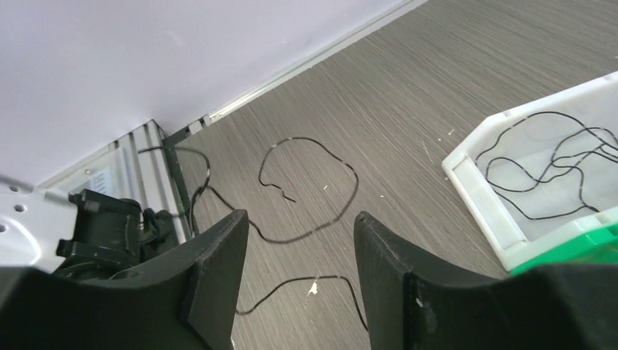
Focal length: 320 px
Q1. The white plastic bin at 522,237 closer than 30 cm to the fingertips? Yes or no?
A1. Yes.

